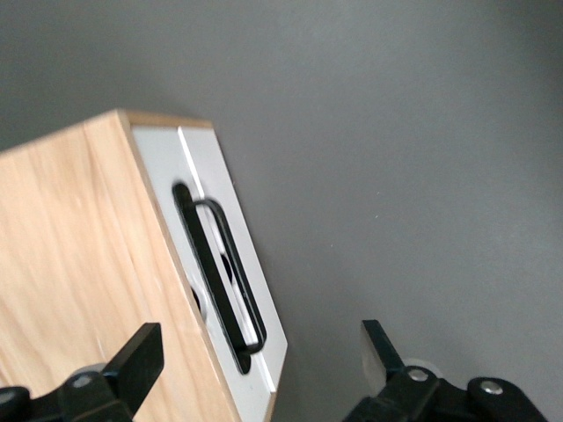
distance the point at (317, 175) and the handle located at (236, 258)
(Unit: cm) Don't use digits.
Nineteen centimetres
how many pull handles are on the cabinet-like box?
There is one pull handle.
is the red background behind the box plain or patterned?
It's grey, not red, and plain.
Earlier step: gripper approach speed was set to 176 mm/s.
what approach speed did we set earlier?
176 mm/s.
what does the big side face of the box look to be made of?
Light wood or wood veneer.
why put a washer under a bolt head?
It spreads the clamping load and protects the surface underneath.
